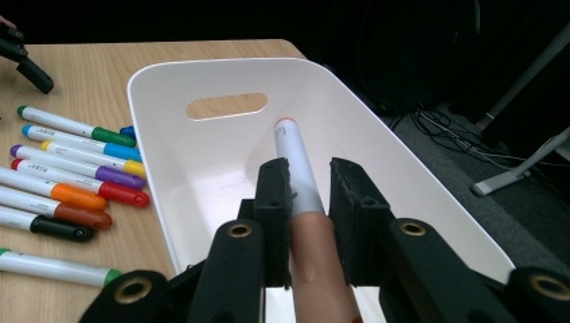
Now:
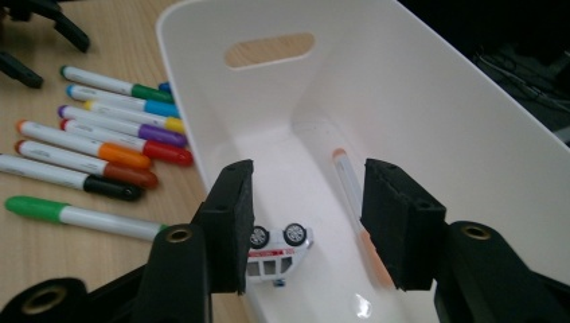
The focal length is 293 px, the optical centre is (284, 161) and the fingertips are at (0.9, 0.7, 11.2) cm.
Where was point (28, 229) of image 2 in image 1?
out of view
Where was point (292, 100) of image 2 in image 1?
[246, 149]
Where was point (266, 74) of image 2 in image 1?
[224, 127]
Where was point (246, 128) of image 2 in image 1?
[203, 172]
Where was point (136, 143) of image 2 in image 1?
[92, 184]
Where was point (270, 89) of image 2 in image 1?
[227, 139]
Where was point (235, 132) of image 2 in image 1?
[192, 176]
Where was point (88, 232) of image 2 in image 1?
[29, 279]
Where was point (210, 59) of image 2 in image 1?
[173, 112]
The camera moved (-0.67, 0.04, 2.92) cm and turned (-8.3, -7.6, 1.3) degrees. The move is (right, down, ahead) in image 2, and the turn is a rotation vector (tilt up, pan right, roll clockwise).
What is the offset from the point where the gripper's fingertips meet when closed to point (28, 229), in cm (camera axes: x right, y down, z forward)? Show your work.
Match in image 1: out of view, so can't triangulate
Depth by eye ≈ 23.8 cm
Right of the camera ≈ -21.0 cm
Down from the camera ≈ 5.6 cm
From the fingertips = (right, down, depth) − fingertips = (-21.0, 5.6, 23.8) − (0.9, 0.7, 11.2) = (-21.9, 4.9, 12.6) cm
Would the fingertips close on that exact spot? no
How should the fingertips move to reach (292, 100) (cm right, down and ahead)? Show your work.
Match in image 1: (246, 149)
Lens distortion: small
Corrected for the turn = (246, 149) rotated by (8.3, 7.6, -1.3) degrees = (284, 107)
Parallax in x = 284 − 292 = -8 px, too small to triangulate
Depth by eye ≈ 30.5 cm
Right of the camera = (x − centre x) × depth ÷ focal length = (292 − 284) × 30.5 ÷ 293 = 0.8 cm
Down from the camera = (y − centre y) × depth ÷ focal length = (100 − 161) × 30.5 ÷ 293 = -6.3 cm
From the fingertips = (right, down, depth) − fingertips = (0.8, -6.3, 30.5) − (0.9, 0.7, 11.2) = (-0.1, -7.0, 19.3) cm
Would the fingertips close on that exact spot? no
